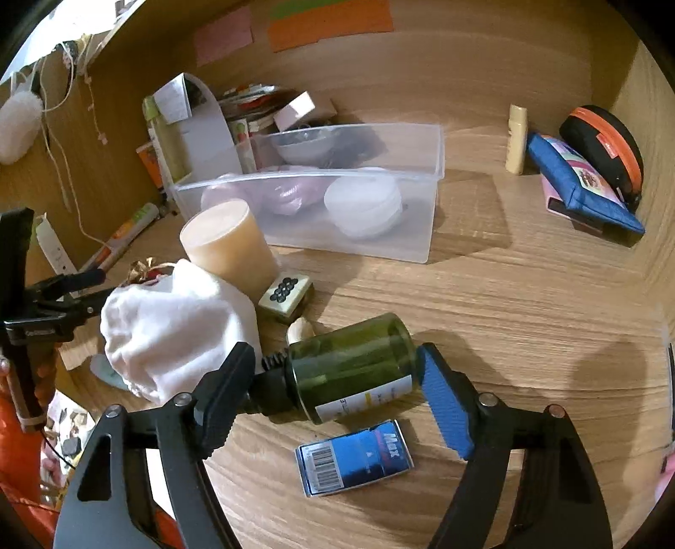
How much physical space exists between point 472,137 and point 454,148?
36 millimetres

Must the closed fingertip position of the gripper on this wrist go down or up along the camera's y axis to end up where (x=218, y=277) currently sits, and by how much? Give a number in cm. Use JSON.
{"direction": "up", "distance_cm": 3.9}

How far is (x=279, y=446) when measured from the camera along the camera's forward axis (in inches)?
4.42

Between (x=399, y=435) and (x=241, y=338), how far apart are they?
9.3 cm

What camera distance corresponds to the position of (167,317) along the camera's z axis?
119 mm

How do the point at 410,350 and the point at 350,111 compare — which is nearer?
the point at 410,350

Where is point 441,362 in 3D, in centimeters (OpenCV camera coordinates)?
(4.2, 3.2, 9.1)

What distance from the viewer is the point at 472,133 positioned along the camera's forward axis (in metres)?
0.308

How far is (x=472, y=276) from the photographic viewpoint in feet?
0.561

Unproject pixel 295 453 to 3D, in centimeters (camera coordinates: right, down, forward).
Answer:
(-1.8, 8.1, 10.3)

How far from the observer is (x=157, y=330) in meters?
0.116

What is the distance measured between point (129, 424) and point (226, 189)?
0.195 meters

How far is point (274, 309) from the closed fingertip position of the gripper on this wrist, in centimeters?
5.3

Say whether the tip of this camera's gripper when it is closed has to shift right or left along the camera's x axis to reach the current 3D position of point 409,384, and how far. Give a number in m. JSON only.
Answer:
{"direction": "right", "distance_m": 0.031}

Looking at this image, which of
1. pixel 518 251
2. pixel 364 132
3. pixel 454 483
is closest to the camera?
pixel 454 483

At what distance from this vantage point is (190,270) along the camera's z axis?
149 mm

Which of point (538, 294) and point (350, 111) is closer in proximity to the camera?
point (538, 294)

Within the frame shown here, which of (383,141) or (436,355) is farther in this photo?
(383,141)

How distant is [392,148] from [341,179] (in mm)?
156

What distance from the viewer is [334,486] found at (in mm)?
88

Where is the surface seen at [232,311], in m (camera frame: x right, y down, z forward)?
(-0.055, 0.016, 0.135)

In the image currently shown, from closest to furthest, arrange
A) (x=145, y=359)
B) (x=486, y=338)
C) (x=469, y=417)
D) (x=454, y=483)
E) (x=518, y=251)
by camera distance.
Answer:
(x=469, y=417) → (x=454, y=483) → (x=145, y=359) → (x=486, y=338) → (x=518, y=251)

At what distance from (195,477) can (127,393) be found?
0.168m

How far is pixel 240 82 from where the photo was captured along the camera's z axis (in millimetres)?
359

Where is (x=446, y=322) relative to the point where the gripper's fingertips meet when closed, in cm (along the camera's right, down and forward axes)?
(6.8, -1.1, 2.0)

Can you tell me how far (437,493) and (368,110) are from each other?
0.449 m

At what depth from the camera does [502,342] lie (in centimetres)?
13.0
